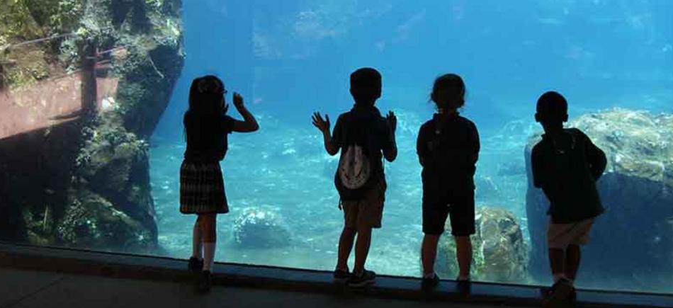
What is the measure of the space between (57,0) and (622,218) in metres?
10.3

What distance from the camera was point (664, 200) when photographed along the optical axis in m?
9.98

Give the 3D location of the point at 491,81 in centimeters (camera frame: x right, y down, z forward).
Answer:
(2232, -1052, 7838)

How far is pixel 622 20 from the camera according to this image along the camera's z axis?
78.3 meters

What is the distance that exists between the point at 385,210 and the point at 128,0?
1126cm

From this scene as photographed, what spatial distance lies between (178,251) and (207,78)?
10.8m

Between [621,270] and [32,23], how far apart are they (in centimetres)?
1080

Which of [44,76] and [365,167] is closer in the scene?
[365,167]

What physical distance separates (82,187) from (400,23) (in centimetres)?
6977

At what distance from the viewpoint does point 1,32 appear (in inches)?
194

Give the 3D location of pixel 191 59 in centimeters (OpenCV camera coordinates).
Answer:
(-1227, -804, 4603)

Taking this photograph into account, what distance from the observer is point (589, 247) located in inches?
433

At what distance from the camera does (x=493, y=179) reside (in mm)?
24922

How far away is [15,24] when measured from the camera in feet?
16.8

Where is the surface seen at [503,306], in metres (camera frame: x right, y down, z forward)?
(0.70, 0.64, 2.28)

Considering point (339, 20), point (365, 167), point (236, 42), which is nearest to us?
point (365, 167)

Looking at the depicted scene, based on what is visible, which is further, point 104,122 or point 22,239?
point 104,122

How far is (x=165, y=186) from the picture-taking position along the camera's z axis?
21.4 meters

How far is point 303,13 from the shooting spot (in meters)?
57.9

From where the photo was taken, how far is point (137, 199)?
36.5 feet

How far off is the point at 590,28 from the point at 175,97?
6336 centimetres

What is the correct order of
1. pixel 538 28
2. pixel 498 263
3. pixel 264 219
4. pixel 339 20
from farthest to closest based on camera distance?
pixel 538 28 → pixel 339 20 → pixel 264 219 → pixel 498 263

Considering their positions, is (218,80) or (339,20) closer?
(218,80)
